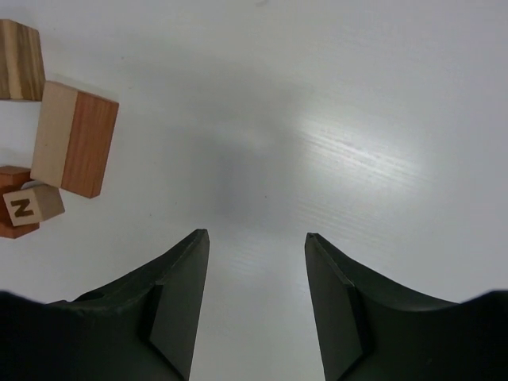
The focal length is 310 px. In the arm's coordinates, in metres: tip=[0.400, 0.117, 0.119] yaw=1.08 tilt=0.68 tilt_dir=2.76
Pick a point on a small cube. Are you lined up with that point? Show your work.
Small cube: pixel (30, 205)
Going straight down, the gripper lands at: (269, 191)
Error right in the picture ≈ -0.207 m
Error up in the picture ≈ -0.010 m
Picture right, in the arm's axes = (cos(yaw), sin(yaw)) = (cos(1.08), sin(1.08)) = (0.471, 0.882)
Picture up, in the arm's axes = (-sin(yaw), cos(yaw)) = (-0.882, 0.471)
Move = error right × picture right + error up × picture up = -0.207 × (0.471, 0.882) + (-0.010) × (-0.882, 0.471) = (-0.089, -0.187) m
Target = tip + move = (0.400, 0.117) + (-0.089, -0.187) = (0.311, -0.070) m
Length of the move = √((-0.089)² + (-0.187)²) = 0.207 m
Lined up (within 0.02 m)? 0.207 ≥ 0.02, so no
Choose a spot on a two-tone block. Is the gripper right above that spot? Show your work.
Two-tone block: pixel (76, 119)
Going straight down, the gripper lands at: (269, 191)
Error right in the picture ≈ -0.165 m
Error up in the picture ≈ 0.064 m
Picture right, in the arm's axes = (cos(yaw), sin(yaw)) = (cos(1.08), sin(1.08)) = (0.471, 0.882)
Picture up, in the arm's axes = (-sin(yaw), cos(yaw)) = (-0.882, 0.471)
Move = error right × picture right + error up × picture up = -0.165 × (0.471, 0.882) + 0.064 × (-0.882, 0.471) = (-0.134, -0.115) m
Target = tip + move = (0.400, 0.117) + (-0.134, -0.115) = (0.266, 0.002) m
Length of the move = √((-0.134)² + (-0.115)²) = 0.177 m
Lined up (within 0.02 m)? 0.177 ≥ 0.02, so no
